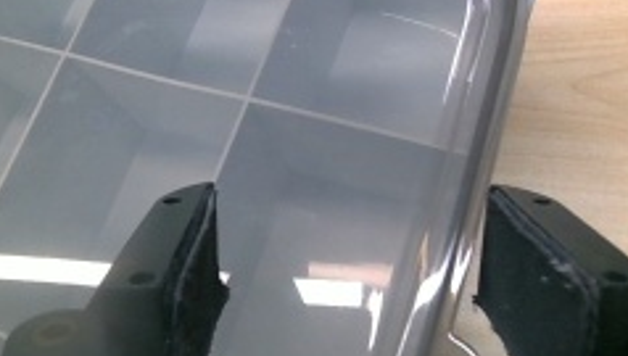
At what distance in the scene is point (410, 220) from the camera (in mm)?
186

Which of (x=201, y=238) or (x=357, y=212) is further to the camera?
(x=357, y=212)

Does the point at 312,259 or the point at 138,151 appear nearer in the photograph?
the point at 312,259

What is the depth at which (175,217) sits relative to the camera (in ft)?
0.290

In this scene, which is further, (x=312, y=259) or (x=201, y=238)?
(x=312, y=259)

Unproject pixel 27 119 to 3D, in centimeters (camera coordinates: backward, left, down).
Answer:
(-21.9, 11.0, -2.2)

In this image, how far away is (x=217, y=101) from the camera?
0.209m

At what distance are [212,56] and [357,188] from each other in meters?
0.075

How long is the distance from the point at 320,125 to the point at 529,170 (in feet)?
0.235

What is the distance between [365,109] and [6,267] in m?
0.140

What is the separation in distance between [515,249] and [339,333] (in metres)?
0.099

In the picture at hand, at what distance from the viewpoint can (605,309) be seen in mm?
69

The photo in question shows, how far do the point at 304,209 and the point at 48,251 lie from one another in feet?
0.307

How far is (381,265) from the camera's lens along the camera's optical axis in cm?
18.3

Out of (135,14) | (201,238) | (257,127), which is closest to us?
(201,238)

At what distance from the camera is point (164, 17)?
0.222 meters

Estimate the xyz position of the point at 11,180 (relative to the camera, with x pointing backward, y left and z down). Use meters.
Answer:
(-0.211, 0.113, 0.001)

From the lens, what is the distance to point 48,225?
0.205m

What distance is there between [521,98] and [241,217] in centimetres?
10.5

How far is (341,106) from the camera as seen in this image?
0.660ft

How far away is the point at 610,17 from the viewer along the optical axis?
20.6 centimetres

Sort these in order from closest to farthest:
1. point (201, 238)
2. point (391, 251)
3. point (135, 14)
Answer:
point (201, 238) → point (391, 251) → point (135, 14)

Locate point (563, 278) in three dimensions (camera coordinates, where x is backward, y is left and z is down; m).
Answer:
(-0.076, -0.033, 0.013)
